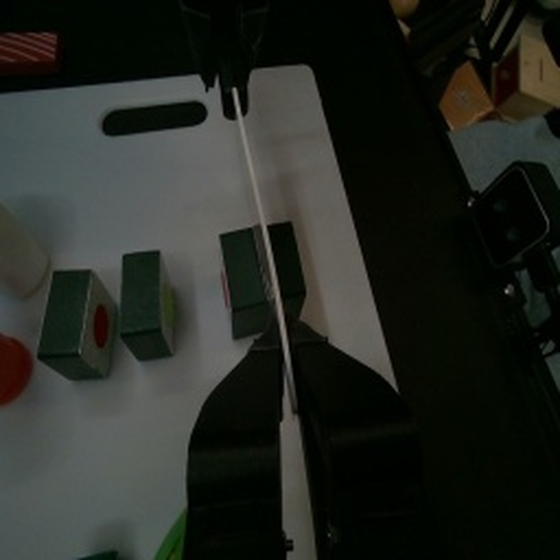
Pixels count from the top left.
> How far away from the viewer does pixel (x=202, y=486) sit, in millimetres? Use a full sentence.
From where the picture was taken, pixel (x=202, y=486) is about 69 millimetres away.
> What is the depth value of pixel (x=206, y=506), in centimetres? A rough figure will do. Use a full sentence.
Along the camera's viewing axis, pixel (x=206, y=506) is 7 centimetres out.
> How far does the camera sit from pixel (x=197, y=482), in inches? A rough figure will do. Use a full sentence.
Pixel (x=197, y=482) lies at roughly 3 inches from the camera.
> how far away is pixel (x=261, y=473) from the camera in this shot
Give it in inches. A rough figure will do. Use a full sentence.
From where the picture was taken, pixel (x=261, y=473) is about 3 inches away.
